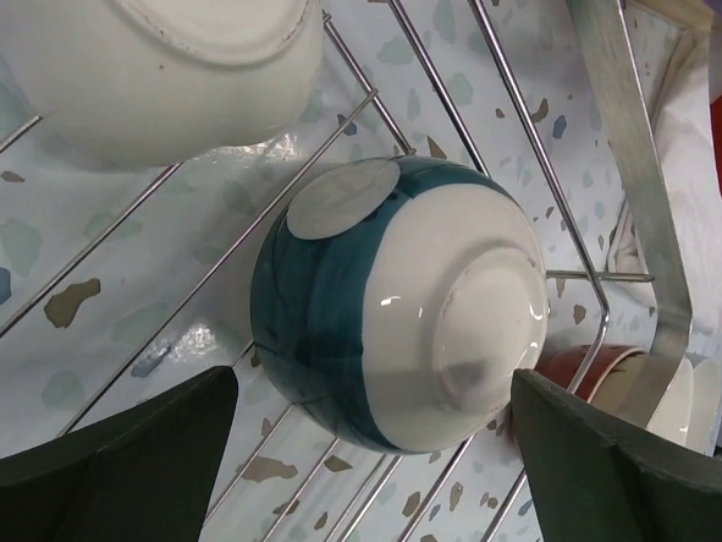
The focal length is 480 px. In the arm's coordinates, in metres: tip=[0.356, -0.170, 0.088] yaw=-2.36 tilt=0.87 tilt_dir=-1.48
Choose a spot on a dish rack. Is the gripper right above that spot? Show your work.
Dish rack: at (655, 229)
Where the gripper would land: (372, 376)
Offset right in the image ≈ 0.100 m
Offset up in the image ≈ 0.044 m
Image right, in the arm's axes = (cos(yaw), sin(yaw)) = (cos(-2.36), sin(-2.36)) = (-0.710, -0.704)
Image up, in the arm's axes = (-sin(yaw), cos(yaw)) = (0.704, -0.710)
Move = offset right · image right + offset up · image up = 0.100 · (-0.710, -0.704) + 0.044 · (0.704, -0.710) = (-0.040, -0.102) m
Goal = tip + move = (0.356, -0.170) + (-0.040, -0.102) = (0.316, -0.272) m
Distance to move = √((-0.040)² + (-0.102)²) = 0.110 m
Lined up (within 0.02 m)? 0.110 ≥ 0.02, so no
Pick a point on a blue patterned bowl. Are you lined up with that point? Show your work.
Blue patterned bowl: at (400, 308)
Where the gripper would land: (372, 376)
Offset right in the image ≈ 0.000 m
Offset up in the image ≈ 0.024 m
Image right, in the arm's axes = (cos(yaw), sin(yaw)) = (cos(-2.36), sin(-2.36)) = (-0.710, -0.704)
Image up, in the arm's axes = (-sin(yaw), cos(yaw)) = (0.704, -0.710)
Move = offset right · image right + offset up · image up = 0.000 · (-0.710, -0.704) + 0.024 · (0.704, -0.710) = (0.017, -0.017) m
Goal = tip + move = (0.356, -0.170) + (0.017, -0.017) = (0.373, -0.187) m
Distance to move = √(0.017² + (-0.017)²) = 0.024 m
Lined up (within 0.02 m)? 0.024 ≥ 0.02, so no
